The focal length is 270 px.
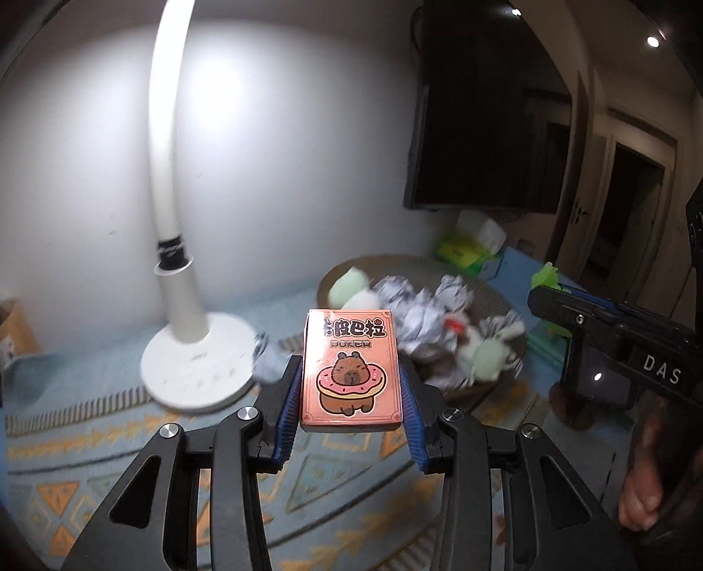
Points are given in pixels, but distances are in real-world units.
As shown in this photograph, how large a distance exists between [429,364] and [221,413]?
0.216 metres

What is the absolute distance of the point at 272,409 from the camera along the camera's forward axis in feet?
0.272

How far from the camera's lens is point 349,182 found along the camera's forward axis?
407 millimetres

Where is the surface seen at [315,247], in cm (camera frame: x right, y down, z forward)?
(-5.3, -7.3, 43.1)

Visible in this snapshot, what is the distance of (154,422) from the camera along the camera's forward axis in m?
0.205

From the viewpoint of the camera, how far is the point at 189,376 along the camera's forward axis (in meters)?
0.249

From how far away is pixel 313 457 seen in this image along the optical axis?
0.213 meters

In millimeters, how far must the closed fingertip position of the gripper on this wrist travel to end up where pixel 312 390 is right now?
32

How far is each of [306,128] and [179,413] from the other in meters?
0.388

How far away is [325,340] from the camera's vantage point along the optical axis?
116mm

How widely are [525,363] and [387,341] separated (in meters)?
0.344

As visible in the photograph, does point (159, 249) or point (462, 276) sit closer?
point (159, 249)

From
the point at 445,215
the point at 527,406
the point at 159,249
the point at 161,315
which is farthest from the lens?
the point at 445,215

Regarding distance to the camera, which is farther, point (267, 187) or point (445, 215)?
point (445, 215)

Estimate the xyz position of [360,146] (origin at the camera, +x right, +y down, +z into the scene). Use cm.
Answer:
(2.0, -23.4, 38.4)

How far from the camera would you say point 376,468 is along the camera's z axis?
20.9 centimetres

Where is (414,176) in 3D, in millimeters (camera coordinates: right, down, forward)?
(91, -161, 339)

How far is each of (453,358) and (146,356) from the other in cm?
35.3

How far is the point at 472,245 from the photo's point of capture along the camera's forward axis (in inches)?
22.32

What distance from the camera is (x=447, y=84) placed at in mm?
280

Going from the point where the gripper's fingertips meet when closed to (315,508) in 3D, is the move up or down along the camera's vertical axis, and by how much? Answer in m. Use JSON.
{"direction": "down", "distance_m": 0.144}

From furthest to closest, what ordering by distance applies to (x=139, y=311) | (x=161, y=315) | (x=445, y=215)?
(x=445, y=215), (x=161, y=315), (x=139, y=311)

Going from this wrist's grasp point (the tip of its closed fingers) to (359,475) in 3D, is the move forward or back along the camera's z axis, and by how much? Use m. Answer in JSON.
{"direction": "forward", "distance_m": 0.071}

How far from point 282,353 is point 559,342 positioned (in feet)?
1.464

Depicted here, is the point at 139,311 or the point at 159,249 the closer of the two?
the point at 159,249

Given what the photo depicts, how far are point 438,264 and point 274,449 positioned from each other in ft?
1.327

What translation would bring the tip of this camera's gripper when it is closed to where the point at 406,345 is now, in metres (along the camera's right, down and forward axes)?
(0.052, 0.012, 0.104)
